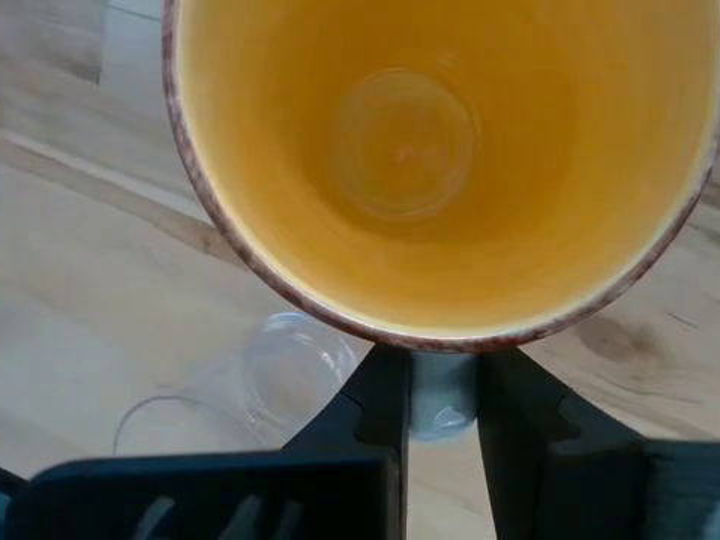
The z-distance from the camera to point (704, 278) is 18 cm.
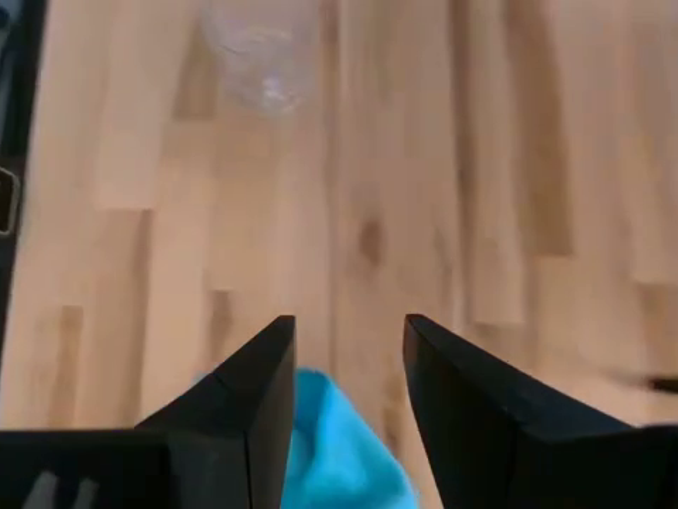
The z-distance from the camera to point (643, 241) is 36 cm.
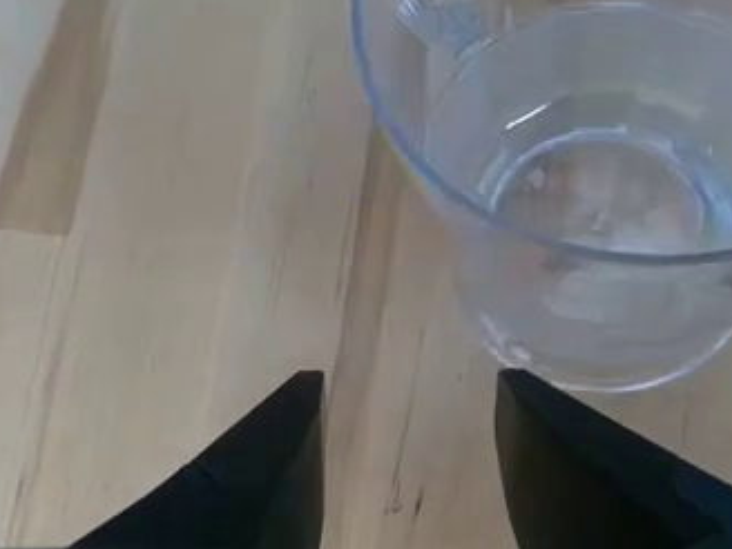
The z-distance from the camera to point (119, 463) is 18 cm.
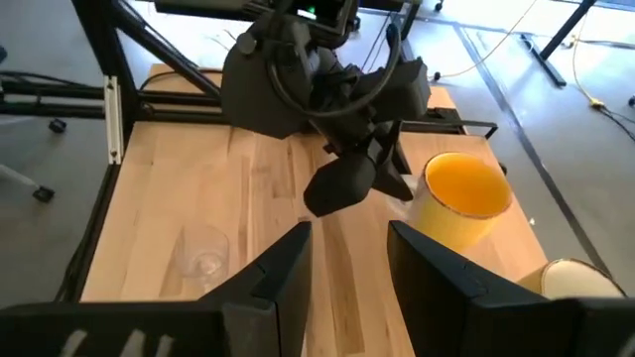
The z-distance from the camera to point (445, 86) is 250 cm.
